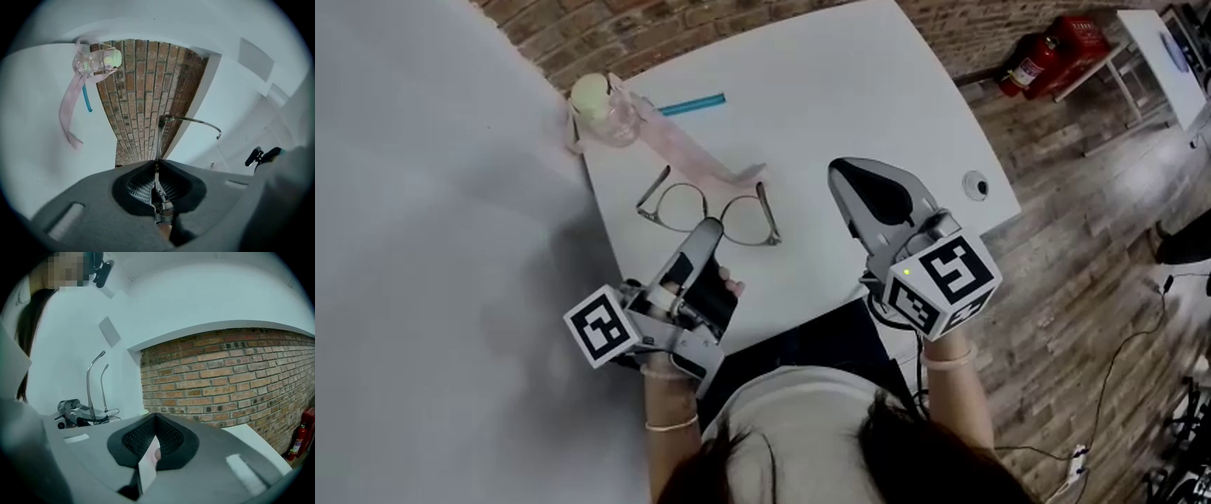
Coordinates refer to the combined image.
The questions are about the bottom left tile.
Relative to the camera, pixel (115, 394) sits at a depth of 21 inches.
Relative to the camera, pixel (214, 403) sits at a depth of 17 inches.
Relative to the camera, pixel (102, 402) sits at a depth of 18 inches.
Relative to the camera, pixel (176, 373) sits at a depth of 22 inches.
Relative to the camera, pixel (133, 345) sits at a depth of 22 inches.
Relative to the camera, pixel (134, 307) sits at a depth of 23 inches.
